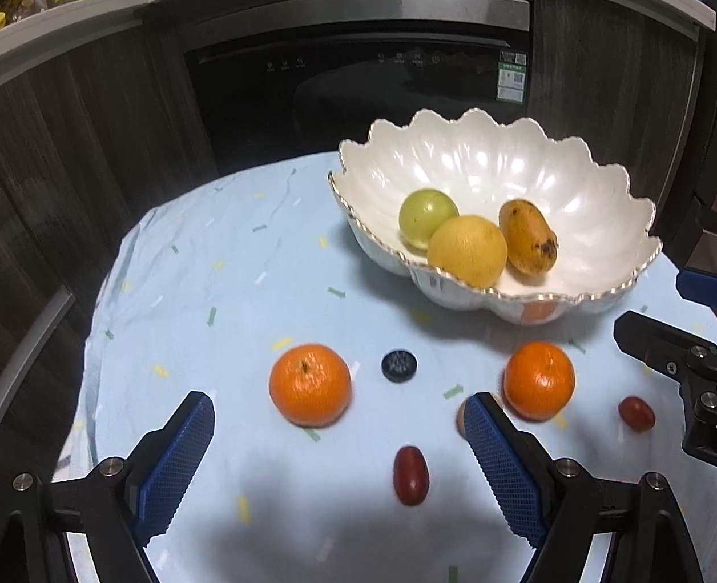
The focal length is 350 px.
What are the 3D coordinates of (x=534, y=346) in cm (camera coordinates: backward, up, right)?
(-18.7, -3.1, 10.4)

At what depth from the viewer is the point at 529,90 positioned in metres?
0.43

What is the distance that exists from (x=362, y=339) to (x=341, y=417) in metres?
0.06

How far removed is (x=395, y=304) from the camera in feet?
0.84

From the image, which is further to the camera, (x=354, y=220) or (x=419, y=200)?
(x=419, y=200)

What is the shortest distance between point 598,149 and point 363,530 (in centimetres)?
62.9

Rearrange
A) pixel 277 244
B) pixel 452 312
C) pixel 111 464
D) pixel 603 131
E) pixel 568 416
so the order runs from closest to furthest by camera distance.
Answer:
pixel 111 464
pixel 568 416
pixel 452 312
pixel 277 244
pixel 603 131

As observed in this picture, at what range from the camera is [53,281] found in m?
0.36

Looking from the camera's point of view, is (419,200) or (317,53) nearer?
(419,200)

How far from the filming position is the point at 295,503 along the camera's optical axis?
0.529 feet

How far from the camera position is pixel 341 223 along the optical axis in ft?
1.07

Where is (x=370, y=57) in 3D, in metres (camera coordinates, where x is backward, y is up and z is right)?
(-0.458, 0.361, 0.023)

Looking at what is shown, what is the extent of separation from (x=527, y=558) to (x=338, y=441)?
0.13m

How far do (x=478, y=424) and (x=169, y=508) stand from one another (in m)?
0.09

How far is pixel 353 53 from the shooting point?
0.46 m

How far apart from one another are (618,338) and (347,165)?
0.801 feet

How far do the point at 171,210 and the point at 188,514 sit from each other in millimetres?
336

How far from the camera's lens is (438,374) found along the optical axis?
214mm

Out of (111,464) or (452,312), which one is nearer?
(111,464)

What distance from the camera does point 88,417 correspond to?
18.6 centimetres

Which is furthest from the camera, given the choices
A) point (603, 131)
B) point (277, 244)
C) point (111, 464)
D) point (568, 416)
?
point (603, 131)

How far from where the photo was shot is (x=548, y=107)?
443 millimetres

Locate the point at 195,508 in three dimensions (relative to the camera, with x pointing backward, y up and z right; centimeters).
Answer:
(-15.5, -12.2, -9.0)
